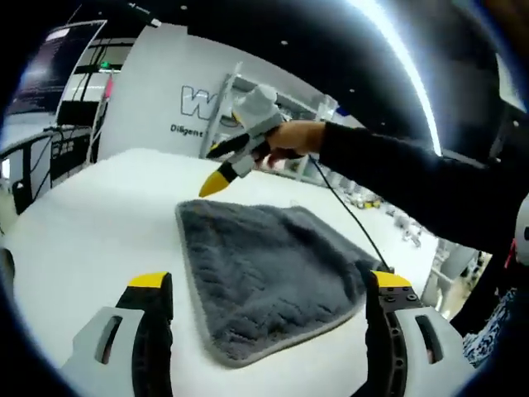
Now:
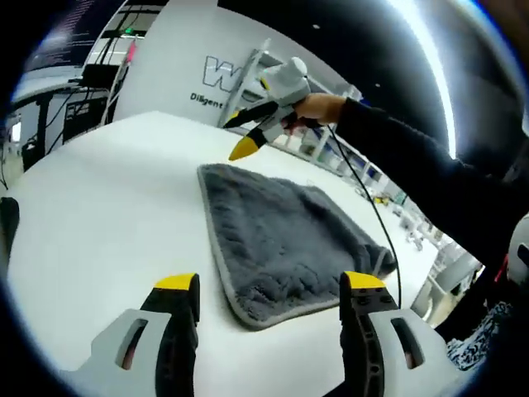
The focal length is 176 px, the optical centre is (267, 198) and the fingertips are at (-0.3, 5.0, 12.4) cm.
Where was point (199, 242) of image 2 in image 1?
[177, 286]
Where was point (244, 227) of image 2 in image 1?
[222, 266]
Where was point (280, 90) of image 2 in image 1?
[250, 120]
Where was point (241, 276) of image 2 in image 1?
[218, 318]
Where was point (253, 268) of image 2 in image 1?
[230, 308]
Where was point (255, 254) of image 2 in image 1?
[234, 293]
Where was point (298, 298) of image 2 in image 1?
[282, 333]
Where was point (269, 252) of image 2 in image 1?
[249, 289]
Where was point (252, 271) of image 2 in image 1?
[228, 312]
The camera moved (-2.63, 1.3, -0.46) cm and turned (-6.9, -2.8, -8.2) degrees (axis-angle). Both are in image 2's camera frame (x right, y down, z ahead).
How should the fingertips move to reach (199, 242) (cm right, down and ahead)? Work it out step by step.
Same point in image 1: (177, 286)
Lens distortion: too large to triangulate
Depth ≈ 16.7 cm
Right of the camera ≈ -7.0 cm
Down from the camera ≈ 4.6 cm
Offset = (right, down, depth) - fingertips = (-7.0, 4.6, 16.7) - (-0.3, 5.0, 12.4) = (-6.7, -0.4, 4.3) cm
Between the fingers? no
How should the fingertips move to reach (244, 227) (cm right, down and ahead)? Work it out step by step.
Same point in image 1: (222, 266)
Lens distortion: too large to triangulate
Depth ≈ 21.2 cm
Right of the camera ≈ -2.9 cm
Down from the camera ≈ 3.6 cm
Offset = (right, down, depth) - fingertips = (-2.9, 3.6, 21.2) - (-0.3, 5.0, 12.4) = (-2.6, -1.4, 8.8) cm
Between the fingers? no
